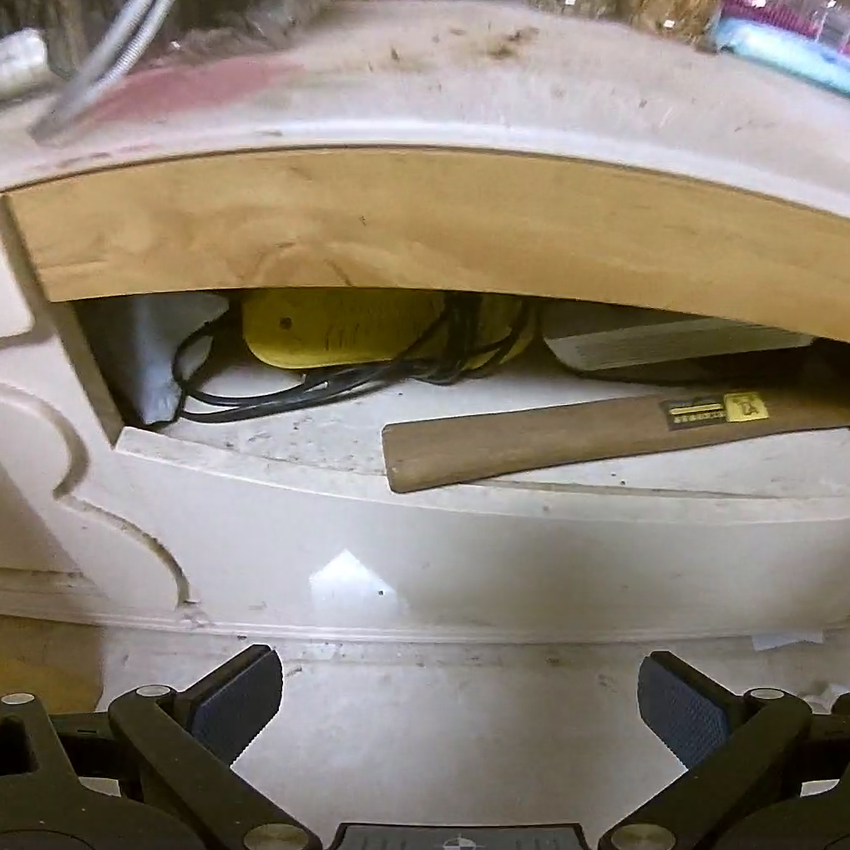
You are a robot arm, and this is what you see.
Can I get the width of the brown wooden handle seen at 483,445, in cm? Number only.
2.8
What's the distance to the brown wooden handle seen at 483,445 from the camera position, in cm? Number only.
28.2
